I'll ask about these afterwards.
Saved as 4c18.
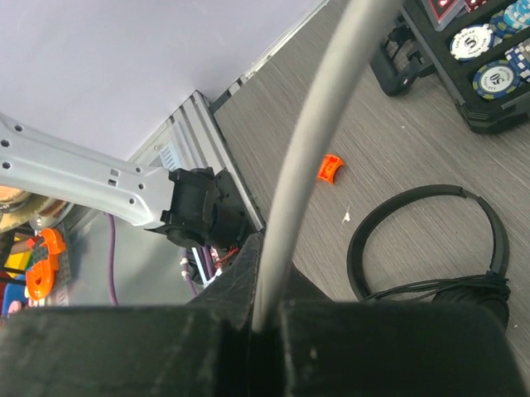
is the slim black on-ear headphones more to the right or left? right
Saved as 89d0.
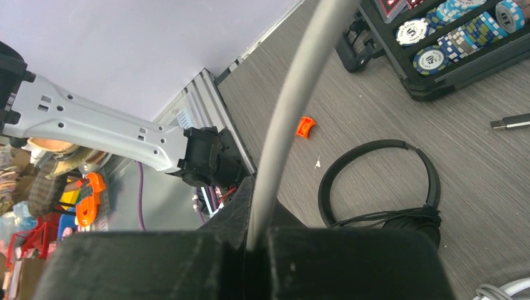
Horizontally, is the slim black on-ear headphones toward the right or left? right
